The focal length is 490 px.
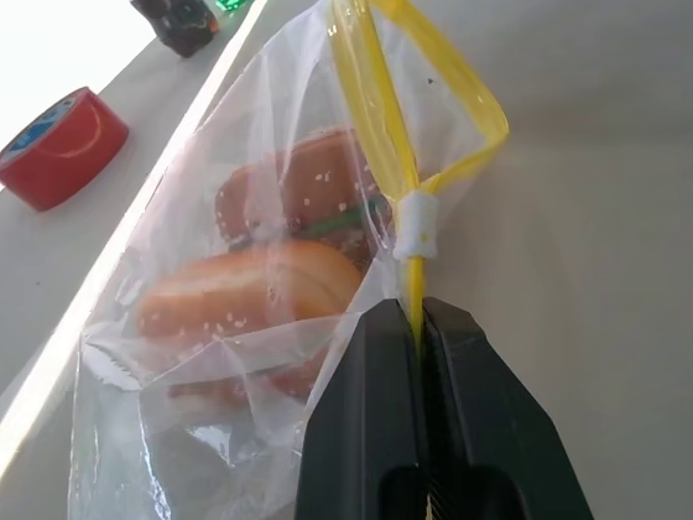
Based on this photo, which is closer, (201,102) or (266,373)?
(266,373)

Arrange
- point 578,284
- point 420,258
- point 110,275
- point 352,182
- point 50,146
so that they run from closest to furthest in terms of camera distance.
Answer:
point 420,258, point 578,284, point 352,182, point 110,275, point 50,146

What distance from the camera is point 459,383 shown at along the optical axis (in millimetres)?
67

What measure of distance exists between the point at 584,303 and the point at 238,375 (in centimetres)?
9.5

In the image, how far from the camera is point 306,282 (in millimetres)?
146

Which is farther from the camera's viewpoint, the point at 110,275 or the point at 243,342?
the point at 110,275

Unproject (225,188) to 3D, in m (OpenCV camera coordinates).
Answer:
(-0.046, -0.027, 0.190)

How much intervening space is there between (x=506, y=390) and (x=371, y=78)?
0.263 feet

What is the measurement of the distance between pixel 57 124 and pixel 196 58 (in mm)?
183

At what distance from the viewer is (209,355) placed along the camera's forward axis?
0.480 feet

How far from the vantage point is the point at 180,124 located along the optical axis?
1.416ft

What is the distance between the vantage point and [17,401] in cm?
25.8

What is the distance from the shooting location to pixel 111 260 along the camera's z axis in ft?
1.028

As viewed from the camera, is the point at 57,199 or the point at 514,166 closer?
the point at 514,166

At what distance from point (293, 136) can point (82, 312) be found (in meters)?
0.181

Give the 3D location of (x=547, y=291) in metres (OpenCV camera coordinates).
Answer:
(0.053, 0.008, 0.128)

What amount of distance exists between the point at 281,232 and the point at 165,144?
0.995 ft

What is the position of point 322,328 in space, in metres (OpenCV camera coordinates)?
(-0.006, 0.019, 0.134)

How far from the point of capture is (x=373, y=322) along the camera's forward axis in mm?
82

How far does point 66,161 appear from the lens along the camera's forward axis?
1.421 feet

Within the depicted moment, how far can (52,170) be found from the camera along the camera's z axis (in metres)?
0.429

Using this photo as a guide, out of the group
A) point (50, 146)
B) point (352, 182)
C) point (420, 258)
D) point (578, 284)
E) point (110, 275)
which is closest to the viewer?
point (420, 258)

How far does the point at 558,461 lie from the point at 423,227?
5.2cm
